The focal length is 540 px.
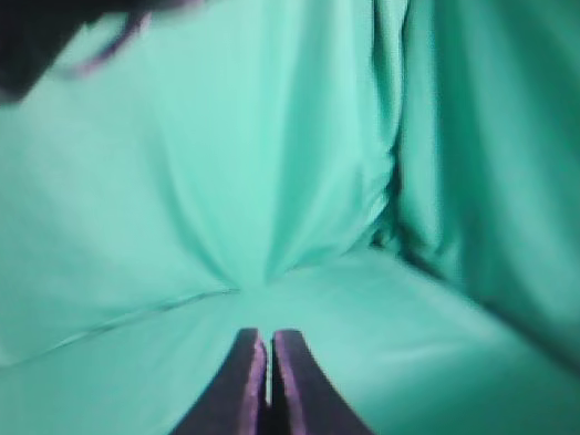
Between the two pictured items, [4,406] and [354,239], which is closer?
[4,406]

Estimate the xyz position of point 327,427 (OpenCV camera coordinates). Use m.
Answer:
(0.005, 0.030, 0.079)

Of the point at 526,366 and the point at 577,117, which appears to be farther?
the point at 526,366

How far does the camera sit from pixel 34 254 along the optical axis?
768 mm

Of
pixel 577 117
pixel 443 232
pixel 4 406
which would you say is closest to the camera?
pixel 577 117

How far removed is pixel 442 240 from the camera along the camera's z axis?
924 mm

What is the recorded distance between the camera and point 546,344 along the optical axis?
2.571ft

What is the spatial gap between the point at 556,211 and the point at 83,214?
0.64m

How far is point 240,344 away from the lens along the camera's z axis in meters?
0.11

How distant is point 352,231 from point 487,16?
0.43 m

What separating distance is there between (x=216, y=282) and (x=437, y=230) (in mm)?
386

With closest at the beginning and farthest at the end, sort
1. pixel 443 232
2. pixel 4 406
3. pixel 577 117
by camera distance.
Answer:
pixel 577 117 < pixel 4 406 < pixel 443 232

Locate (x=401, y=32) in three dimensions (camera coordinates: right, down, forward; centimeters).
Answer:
(17.1, -28.5, 84.2)

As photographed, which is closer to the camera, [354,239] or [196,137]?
[196,137]

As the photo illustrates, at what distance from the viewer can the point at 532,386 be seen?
736mm

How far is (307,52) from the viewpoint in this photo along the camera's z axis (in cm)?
80.1

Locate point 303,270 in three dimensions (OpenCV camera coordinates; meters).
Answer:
(0.026, 0.099, 1.017)

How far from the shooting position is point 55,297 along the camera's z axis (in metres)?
0.82

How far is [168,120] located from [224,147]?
98mm

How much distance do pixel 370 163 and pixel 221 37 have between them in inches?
13.03

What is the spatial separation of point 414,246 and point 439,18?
1.279ft

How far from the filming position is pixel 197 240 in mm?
877

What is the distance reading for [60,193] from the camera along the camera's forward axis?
2.427 feet
